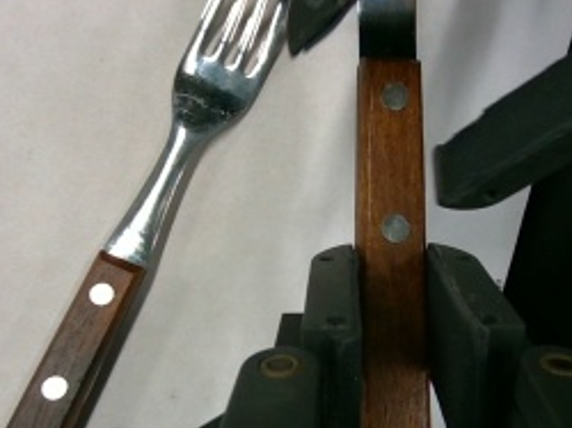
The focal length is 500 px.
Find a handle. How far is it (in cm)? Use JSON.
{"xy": [58, 399], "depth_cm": 12.9}
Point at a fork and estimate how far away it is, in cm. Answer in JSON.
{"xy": [236, 40], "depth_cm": 15.3}
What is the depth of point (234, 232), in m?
0.150
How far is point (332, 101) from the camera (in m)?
0.159
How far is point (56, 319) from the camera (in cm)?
13.9
